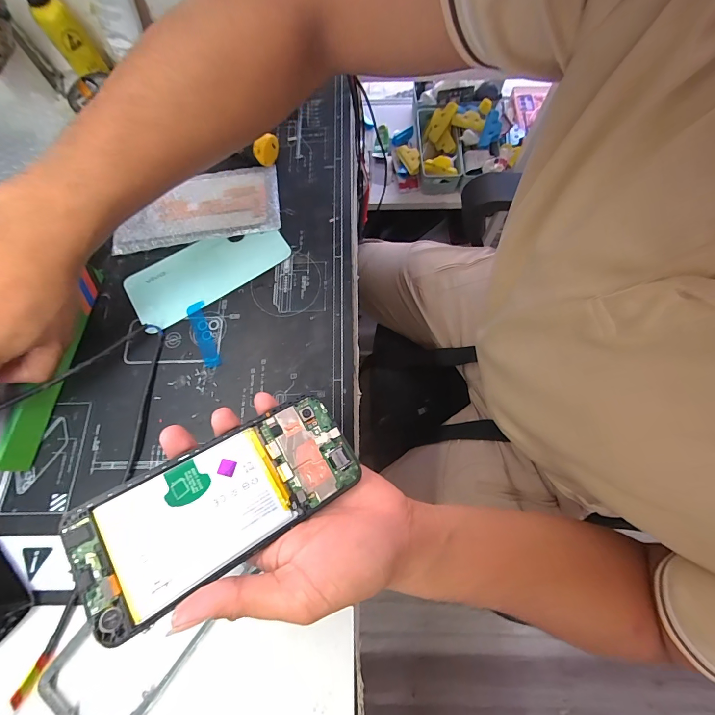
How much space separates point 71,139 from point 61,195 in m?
0.04

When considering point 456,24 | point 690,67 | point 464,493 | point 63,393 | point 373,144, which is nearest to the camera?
point 690,67

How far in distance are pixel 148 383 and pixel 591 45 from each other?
389 millimetres

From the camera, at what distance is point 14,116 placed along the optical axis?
366 mm

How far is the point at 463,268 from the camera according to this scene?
55.0cm

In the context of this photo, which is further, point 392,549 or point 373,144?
point 373,144

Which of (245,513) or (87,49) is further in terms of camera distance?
(87,49)

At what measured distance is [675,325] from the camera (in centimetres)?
17.8

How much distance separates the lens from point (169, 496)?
0.20m

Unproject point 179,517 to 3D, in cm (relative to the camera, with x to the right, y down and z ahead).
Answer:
(-10.2, 9.1, 19.8)

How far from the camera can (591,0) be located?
0.17m

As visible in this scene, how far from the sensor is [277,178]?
0.38 meters

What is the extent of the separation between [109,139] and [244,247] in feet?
0.48

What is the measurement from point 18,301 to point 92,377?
107mm

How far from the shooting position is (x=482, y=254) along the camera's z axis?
22.09 inches

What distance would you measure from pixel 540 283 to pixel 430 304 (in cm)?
30.5

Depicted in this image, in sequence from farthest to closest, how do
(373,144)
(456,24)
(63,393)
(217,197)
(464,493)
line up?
(373,144) > (464,493) > (217,197) > (63,393) > (456,24)

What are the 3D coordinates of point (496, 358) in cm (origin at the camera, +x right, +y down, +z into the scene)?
(15.7, 0.1, 39.3)

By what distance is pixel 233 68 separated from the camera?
22.0 centimetres

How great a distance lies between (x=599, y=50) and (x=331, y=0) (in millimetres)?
161

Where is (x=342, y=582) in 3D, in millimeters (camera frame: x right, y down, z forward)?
(-8, 120, 186)

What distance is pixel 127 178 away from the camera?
0.763ft

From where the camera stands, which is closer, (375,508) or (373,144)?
(375,508)
